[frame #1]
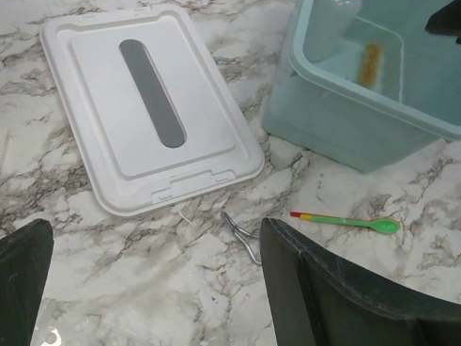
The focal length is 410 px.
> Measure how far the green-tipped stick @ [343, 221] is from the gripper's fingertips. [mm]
411 mm.
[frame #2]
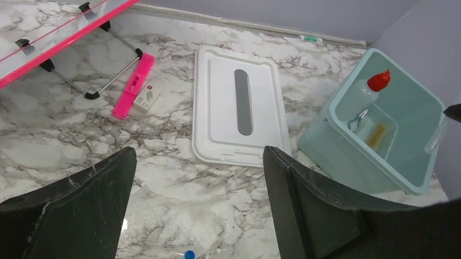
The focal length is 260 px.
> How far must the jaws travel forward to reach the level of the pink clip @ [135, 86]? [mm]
294 mm.
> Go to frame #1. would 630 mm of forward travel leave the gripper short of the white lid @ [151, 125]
No.
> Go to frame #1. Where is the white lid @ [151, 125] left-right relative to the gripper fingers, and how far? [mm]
Left 22 mm.
